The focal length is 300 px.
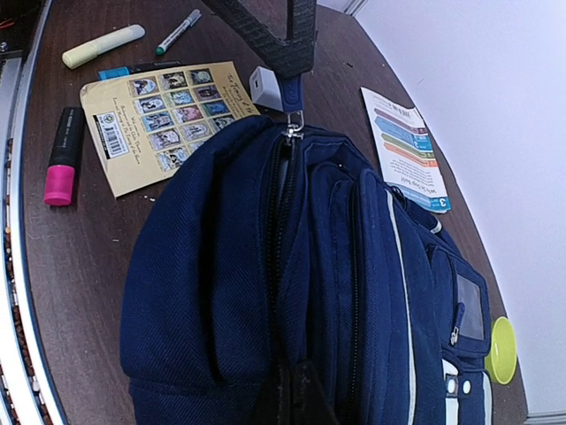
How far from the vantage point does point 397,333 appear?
0.147m

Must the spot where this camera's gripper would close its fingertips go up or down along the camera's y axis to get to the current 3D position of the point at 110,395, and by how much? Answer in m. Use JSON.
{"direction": "down", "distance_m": 0.088}

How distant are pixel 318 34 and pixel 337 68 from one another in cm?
10.7

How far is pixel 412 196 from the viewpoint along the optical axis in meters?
0.441

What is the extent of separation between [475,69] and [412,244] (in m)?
0.516

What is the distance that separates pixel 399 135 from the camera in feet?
1.632

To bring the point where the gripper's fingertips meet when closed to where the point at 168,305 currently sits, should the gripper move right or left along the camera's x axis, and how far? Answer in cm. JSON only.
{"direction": "left", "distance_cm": 4.3}

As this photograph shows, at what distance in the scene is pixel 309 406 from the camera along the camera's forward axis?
0.067 metres

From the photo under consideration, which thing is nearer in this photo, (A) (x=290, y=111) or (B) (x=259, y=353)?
(B) (x=259, y=353)

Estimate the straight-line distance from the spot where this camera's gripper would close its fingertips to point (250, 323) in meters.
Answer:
0.022

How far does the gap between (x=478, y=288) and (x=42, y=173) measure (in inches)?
20.15

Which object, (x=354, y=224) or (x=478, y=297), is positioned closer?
(x=354, y=224)

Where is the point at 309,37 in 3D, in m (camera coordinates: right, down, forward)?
(0.009, -0.070, 0.108)

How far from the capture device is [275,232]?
0.118 m

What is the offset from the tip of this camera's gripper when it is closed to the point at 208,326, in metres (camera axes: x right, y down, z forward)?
(-0.030, -0.014, 0.006)

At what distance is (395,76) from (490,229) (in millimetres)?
409

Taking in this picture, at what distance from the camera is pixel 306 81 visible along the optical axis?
1.447 feet

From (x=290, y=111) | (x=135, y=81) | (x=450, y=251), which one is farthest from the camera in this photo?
(x=450, y=251)

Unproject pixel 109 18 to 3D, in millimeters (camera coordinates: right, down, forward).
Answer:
(-251, -270, 309)

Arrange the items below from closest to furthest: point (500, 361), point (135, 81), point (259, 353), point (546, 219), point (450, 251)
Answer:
point (259, 353) < point (135, 81) < point (450, 251) < point (500, 361) < point (546, 219)

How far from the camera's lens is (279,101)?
0.359 m

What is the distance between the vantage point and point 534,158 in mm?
440

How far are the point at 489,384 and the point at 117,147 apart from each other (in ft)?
1.656

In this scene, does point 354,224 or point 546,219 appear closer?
point 354,224

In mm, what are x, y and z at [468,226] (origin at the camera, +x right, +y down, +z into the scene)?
(361, 31, 525)

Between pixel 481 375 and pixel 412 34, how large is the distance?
2.343ft

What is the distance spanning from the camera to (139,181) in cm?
25.2
